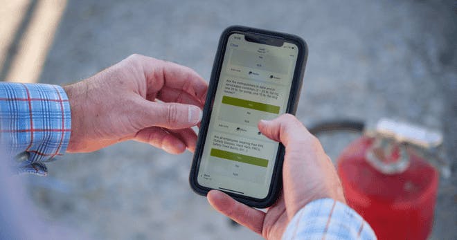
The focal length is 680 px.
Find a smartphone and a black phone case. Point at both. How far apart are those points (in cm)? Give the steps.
Smartphone: at (240, 110), depth ≈ 60.3 cm
Black phone case: at (210, 104), depth ≈ 60.5 cm
Offset in the image plane ≈ 2.8 cm
Depth offset = 60.5 - 60.3 = 0.2 cm
Straight-line distance = √(offset in the image plane² + depth offset²) = √(2.8² + 0.2²) = 2.8 cm
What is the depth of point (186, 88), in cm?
64.6
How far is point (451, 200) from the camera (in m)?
0.897
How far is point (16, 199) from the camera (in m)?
0.377
